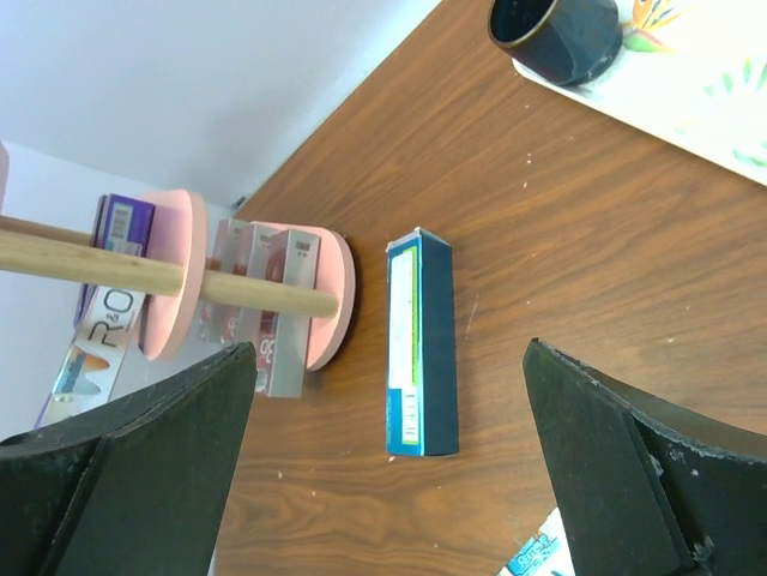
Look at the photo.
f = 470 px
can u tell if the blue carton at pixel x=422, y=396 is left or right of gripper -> Right.
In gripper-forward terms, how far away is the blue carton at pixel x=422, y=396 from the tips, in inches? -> 3.9 in.
